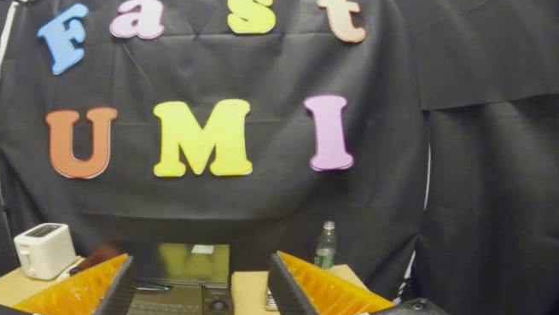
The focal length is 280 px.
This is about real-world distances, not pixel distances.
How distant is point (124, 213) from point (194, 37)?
0.817 metres

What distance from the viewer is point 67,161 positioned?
0.787m

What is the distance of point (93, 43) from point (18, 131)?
0.507 meters

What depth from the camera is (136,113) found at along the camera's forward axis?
2.901ft

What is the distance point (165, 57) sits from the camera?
2.930ft

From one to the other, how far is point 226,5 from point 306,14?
1.111 feet

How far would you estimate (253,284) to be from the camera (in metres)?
0.767

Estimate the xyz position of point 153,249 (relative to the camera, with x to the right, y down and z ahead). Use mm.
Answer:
(-305, 271, 597)

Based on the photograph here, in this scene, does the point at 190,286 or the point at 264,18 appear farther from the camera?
the point at 264,18

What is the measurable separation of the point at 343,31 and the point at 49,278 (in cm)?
152.2

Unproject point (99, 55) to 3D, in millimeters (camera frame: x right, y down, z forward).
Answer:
(-668, -465, 813)

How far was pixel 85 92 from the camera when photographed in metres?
0.806

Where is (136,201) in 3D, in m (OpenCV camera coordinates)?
(-0.512, 0.191, 0.884)

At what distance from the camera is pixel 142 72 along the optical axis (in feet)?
2.886

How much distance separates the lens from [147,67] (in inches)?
34.70

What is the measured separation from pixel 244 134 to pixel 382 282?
967 millimetres

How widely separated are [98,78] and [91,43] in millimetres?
184

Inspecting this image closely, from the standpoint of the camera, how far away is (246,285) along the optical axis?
75.8 centimetres

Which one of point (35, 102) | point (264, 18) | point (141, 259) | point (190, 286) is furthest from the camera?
point (264, 18)

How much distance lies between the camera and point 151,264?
0.510 metres

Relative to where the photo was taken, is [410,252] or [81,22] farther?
[410,252]

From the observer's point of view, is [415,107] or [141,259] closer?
[141,259]

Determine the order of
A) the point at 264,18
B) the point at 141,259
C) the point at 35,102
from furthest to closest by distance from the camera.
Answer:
the point at 264,18 → the point at 35,102 → the point at 141,259
